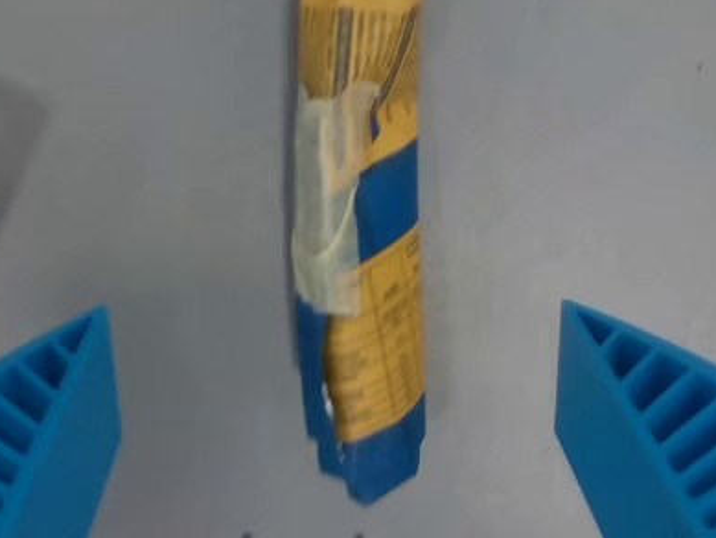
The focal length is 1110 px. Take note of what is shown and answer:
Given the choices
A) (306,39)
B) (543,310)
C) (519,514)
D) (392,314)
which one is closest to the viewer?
(306,39)

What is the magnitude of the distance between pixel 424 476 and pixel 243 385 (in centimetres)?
6.4

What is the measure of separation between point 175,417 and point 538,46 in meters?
0.15

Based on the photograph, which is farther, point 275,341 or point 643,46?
point 275,341

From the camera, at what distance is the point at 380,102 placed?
27.6cm

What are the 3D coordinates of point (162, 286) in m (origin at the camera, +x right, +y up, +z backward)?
(-0.056, -0.005, -0.318)

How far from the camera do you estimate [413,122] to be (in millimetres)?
293

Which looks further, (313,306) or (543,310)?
(543,310)

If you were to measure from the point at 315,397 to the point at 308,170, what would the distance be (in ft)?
0.20

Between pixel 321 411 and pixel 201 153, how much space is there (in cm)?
7.7

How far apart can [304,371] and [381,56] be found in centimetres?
8.9

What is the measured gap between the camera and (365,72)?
26.5 cm

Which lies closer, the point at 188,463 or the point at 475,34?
the point at 475,34

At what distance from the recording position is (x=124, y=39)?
293mm

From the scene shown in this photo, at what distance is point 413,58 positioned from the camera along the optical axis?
277 mm

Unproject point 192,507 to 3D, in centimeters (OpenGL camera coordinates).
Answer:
(-5.2, -7.5, -34.5)

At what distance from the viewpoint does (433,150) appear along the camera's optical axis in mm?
306

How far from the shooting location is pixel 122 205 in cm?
30.9

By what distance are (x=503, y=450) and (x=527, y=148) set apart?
0.312 ft

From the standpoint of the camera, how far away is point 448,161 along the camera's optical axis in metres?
0.31

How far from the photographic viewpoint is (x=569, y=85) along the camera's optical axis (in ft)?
0.99

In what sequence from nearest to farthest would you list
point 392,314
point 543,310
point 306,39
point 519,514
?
point 306,39 → point 392,314 → point 543,310 → point 519,514

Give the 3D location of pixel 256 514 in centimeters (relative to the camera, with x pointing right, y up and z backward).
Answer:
(-3.2, -7.8, -34.7)
